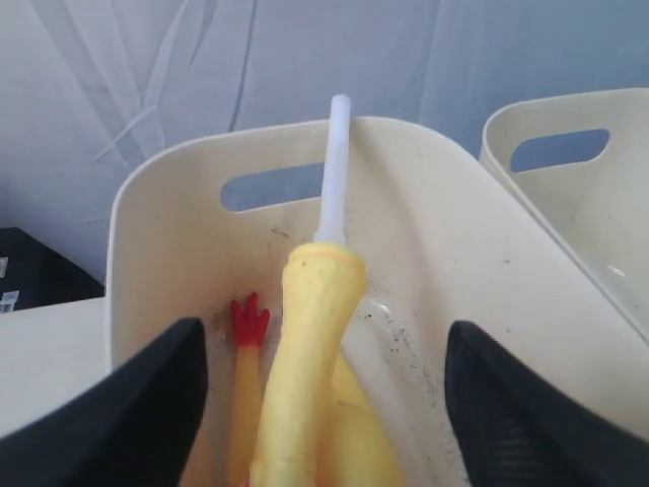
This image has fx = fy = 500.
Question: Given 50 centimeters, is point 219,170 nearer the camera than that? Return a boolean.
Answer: True

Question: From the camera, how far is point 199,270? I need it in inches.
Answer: I'd estimate 11.8 inches.

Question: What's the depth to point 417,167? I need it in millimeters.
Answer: It's roughly 288 millimeters from the lens.

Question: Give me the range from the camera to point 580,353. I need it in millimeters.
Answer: I'd say 203 millimeters.

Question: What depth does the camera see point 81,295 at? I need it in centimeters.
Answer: Estimated at 66.7 centimeters.

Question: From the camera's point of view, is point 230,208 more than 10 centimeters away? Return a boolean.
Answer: True

